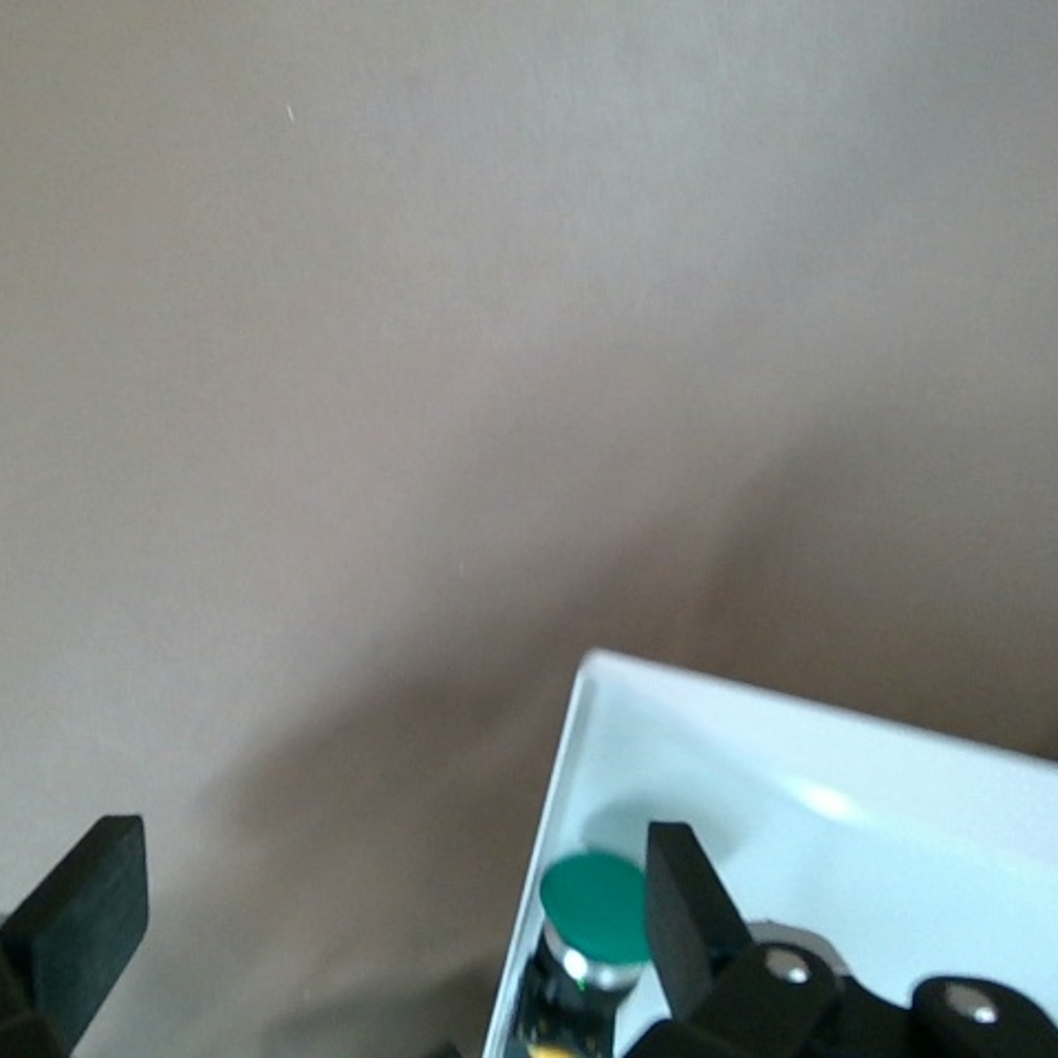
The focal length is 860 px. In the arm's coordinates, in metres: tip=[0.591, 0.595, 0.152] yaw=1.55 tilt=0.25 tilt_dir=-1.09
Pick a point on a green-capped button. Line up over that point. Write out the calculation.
Green-capped button: at (594, 891)
Spot straight below the gripper: (520, 598)
Offset right in the image ≈ 0.033 m
Offset up in the image ≈ -0.055 m
Image right, in the arm's axes = (cos(yaw), sin(yaw)) = (cos(1.55), sin(1.55)) = (0.021, 1.000)
Image up, in the arm's axes = (-sin(yaw), cos(yaw)) = (-1.000, 0.021)
Move = offset right × image right + offset up × image up = 0.033 × (0.021, 1.000) + (-0.055) × (-1.000, 0.021) = (0.056, 0.032) m
Target = tip + move = (0.591, 0.595) + (0.056, 0.032) = (0.647, 0.627) m
Length of the move = √(0.056² + 0.032²) = 0.064 m
Lined up already (within 0.02 m)? 0.064 ≥ 0.02, so no
